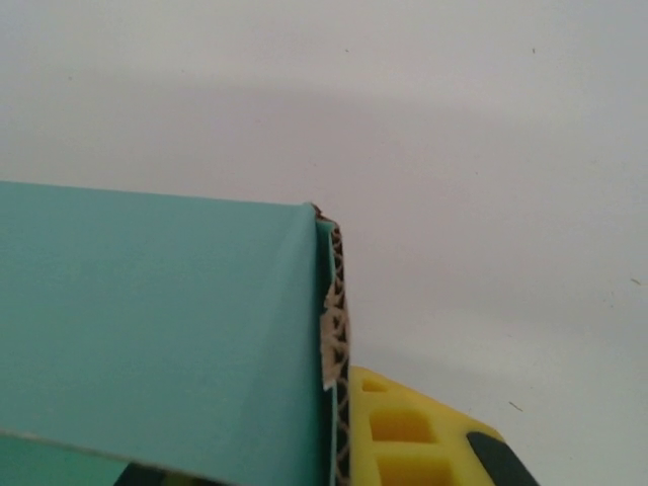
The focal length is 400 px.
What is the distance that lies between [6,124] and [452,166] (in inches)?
11.90

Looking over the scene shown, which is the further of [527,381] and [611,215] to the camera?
[611,215]

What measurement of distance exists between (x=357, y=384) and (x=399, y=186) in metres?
0.18

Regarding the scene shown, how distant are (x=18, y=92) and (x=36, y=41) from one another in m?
0.05

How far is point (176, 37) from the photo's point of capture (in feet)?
0.95

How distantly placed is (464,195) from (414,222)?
3.7cm

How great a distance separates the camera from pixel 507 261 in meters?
0.23

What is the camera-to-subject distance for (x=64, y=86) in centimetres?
27.8

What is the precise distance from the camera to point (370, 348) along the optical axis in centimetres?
22.0

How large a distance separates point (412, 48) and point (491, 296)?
0.18m

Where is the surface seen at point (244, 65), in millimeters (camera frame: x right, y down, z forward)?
(-59, -127, 282)

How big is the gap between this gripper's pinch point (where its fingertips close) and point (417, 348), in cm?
13.8

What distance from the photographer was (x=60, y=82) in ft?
0.91

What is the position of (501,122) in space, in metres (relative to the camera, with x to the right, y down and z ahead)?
(0.119, -0.082, 0.266)

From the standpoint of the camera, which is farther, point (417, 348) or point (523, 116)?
point (523, 116)

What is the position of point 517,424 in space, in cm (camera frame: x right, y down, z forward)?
(10.1, 9.6, 20.7)

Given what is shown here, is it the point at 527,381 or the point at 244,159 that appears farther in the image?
the point at 244,159

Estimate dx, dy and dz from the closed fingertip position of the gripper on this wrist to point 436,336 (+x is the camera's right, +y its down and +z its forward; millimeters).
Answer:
(61, 17, 128)

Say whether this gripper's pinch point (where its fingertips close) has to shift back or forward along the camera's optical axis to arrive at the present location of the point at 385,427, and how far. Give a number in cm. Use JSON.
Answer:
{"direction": "back", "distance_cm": 2.1}

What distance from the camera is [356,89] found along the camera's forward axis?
275mm

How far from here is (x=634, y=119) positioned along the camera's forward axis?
26.6 centimetres

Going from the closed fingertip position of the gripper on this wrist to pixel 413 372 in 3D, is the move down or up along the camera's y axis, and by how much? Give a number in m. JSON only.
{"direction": "down", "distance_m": 0.035}

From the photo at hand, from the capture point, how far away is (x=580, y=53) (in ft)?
0.93

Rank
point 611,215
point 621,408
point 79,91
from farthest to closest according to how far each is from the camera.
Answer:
point 79,91 > point 611,215 > point 621,408

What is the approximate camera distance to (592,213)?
0.24 metres

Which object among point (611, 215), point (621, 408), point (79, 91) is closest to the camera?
point (621, 408)

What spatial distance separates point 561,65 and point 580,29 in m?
0.04
